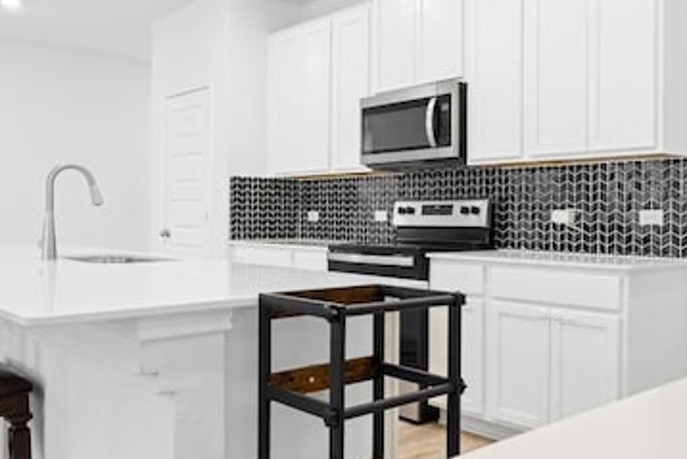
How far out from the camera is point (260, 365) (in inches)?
61.4

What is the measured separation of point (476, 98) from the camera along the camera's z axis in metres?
3.76

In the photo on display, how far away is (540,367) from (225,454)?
1.95 m

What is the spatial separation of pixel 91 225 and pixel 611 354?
5.53 m

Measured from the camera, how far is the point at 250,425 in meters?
1.67

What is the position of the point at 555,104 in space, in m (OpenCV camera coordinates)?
(1.01, -0.59, 3.41)

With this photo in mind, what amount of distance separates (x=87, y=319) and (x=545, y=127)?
2.65 m

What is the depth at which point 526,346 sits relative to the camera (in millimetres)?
3251

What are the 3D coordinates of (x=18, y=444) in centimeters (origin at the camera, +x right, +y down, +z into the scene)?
(-93, 61, 210)

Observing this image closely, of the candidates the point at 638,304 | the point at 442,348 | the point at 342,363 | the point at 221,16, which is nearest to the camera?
the point at 342,363

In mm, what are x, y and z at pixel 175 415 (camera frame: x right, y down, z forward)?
(-348, 385, 1516)

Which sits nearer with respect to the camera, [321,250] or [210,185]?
[321,250]

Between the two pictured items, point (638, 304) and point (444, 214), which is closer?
point (638, 304)

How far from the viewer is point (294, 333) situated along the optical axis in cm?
175

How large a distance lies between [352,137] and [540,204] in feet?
4.38

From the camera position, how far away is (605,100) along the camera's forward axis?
322 cm

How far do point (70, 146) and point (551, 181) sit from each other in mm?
4902

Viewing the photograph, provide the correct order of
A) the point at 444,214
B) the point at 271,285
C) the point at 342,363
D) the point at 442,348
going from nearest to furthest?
the point at 342,363, the point at 271,285, the point at 442,348, the point at 444,214

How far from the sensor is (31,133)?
22.0ft

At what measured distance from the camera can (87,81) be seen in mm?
7051

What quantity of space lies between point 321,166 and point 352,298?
3203 mm

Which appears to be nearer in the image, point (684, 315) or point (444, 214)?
point (684, 315)

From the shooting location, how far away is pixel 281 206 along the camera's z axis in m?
5.47
